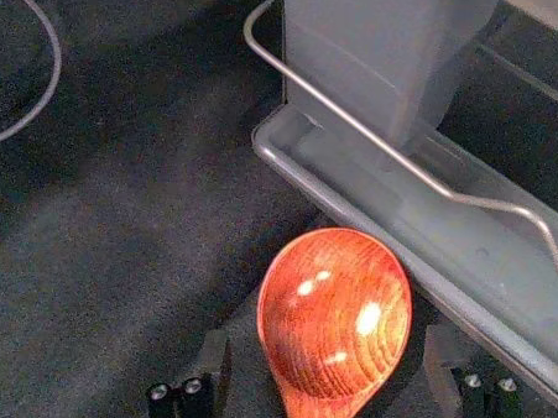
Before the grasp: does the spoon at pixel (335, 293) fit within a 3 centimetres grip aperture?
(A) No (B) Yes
A
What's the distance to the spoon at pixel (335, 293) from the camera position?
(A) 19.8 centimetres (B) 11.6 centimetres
A
